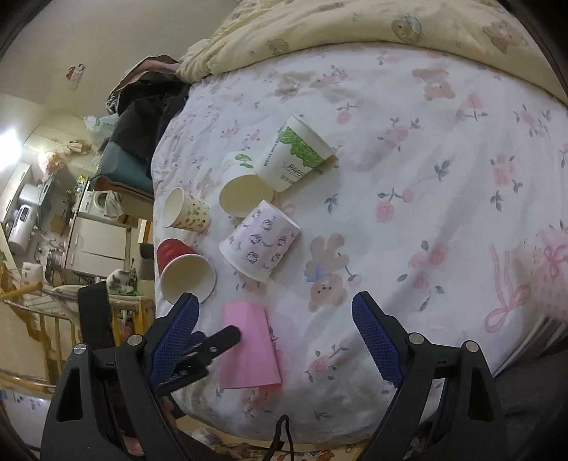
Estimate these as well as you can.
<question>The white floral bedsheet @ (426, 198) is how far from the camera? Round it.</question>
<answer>17 cm, roughly.</answer>
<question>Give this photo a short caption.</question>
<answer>Paper cups and a pink object on a bed</answer>
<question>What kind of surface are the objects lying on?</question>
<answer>A bed with a patterned sheet</answer>
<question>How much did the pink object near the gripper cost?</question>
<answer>Can't tell from the photo</answer>
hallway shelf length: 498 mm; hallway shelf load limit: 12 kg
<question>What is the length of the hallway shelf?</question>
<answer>498 mm</answer>
